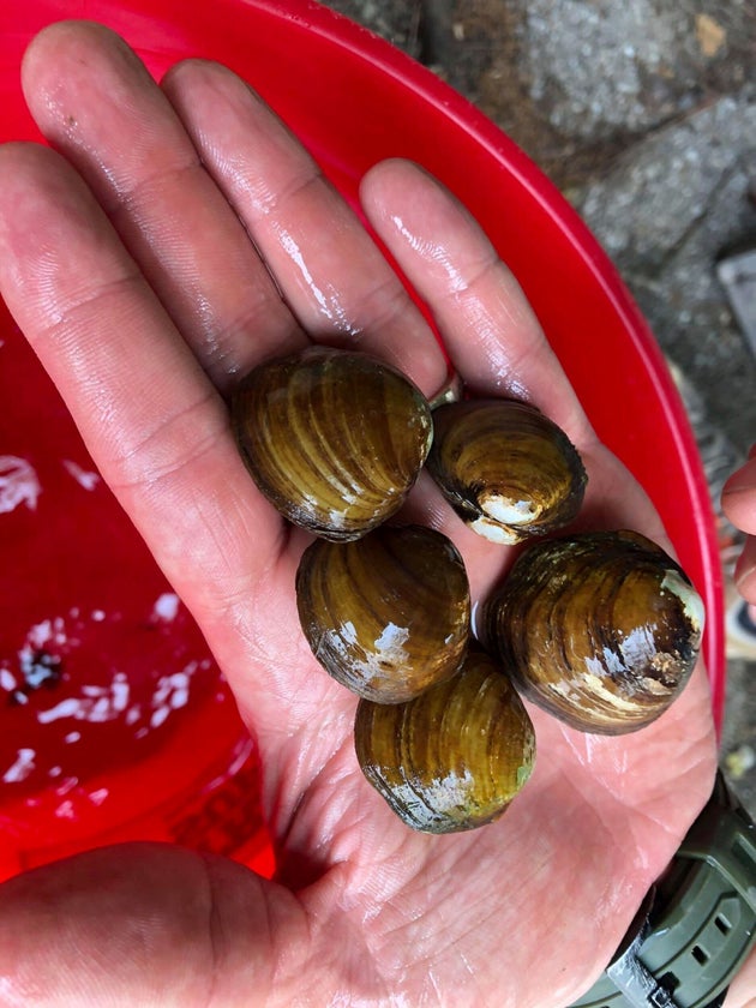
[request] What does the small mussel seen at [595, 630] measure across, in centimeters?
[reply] about 3.8 centimeters
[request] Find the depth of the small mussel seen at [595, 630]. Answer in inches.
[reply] about 9.5 inches
